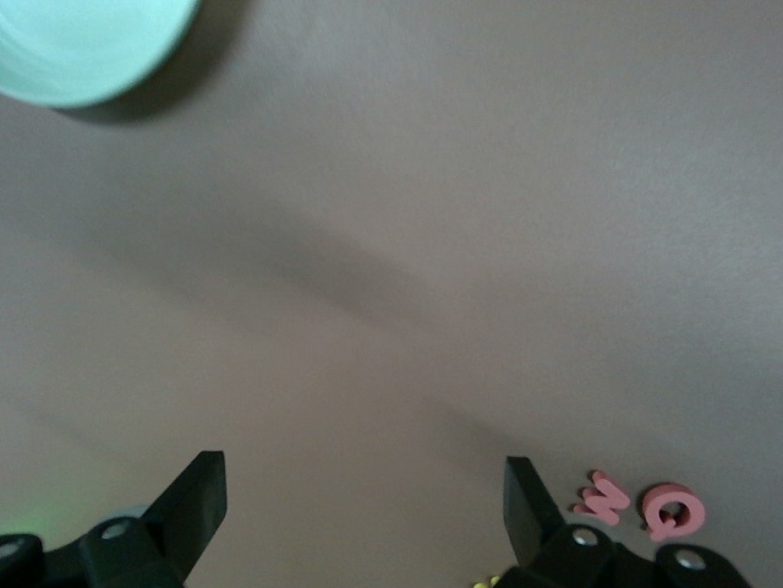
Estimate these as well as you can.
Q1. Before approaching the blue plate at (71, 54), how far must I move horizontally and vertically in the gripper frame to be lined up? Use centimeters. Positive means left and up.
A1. [+17, +19]

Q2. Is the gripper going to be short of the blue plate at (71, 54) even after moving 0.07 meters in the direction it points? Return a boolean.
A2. True

